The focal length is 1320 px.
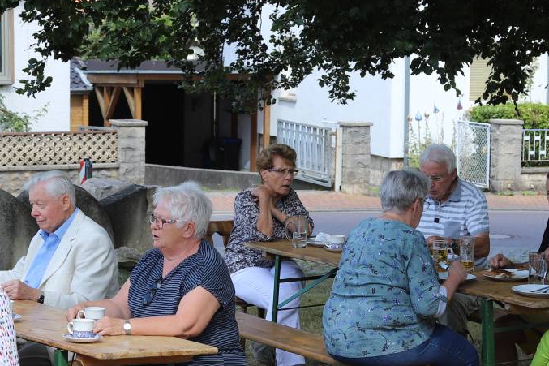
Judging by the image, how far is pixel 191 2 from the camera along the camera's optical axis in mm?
8089

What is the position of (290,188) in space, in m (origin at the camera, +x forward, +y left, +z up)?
(9.09, -0.11, -0.04)

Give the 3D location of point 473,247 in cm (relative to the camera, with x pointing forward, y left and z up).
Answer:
(773, -117, -38)

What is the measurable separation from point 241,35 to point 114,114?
27195 millimetres

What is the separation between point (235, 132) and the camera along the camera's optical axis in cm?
3444

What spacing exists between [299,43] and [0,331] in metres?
4.73

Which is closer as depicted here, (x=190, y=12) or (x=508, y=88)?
(x=190, y=12)

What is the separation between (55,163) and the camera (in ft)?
78.7

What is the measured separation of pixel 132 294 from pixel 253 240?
2652 millimetres

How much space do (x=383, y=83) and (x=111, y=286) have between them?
19.9 metres

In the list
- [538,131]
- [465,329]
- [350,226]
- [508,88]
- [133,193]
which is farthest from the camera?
[538,131]

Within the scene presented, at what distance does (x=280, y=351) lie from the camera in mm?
8394

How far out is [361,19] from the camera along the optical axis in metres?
8.50

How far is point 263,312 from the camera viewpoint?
9220mm

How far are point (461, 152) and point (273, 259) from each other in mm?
17462

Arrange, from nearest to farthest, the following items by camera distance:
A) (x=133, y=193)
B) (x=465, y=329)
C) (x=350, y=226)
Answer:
1. (x=465, y=329)
2. (x=133, y=193)
3. (x=350, y=226)

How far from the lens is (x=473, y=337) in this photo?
10.3 m

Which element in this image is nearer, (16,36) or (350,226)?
(350,226)

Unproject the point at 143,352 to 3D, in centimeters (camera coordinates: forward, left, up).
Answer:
(556, 54, -70)

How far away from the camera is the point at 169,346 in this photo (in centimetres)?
575

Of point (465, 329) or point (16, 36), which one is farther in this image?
point (16, 36)

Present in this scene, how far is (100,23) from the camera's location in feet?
27.8

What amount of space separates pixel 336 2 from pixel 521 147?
1737 cm
